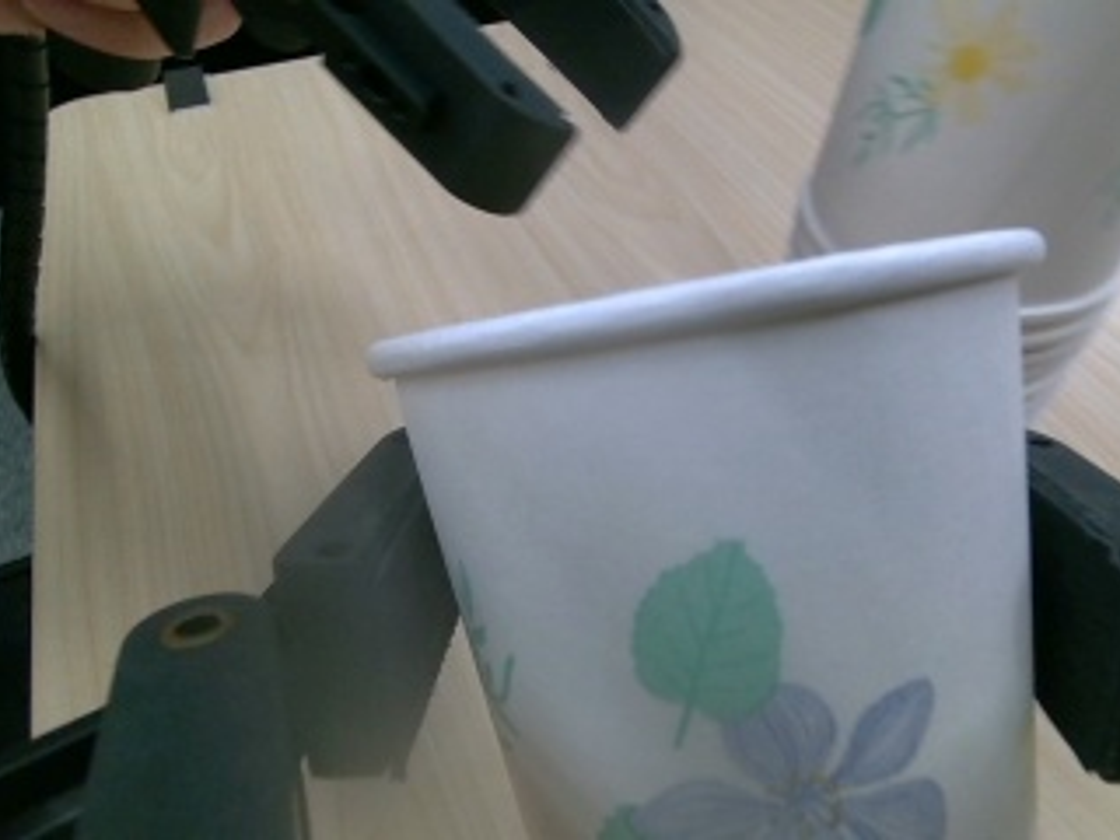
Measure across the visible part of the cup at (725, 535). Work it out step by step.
Real span ~ 5.4 cm
Edges: (439, 535), (1023, 535)
Apparent span = 1023 - 439 = 584 px
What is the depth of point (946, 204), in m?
0.138
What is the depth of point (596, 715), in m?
0.065
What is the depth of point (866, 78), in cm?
14.2
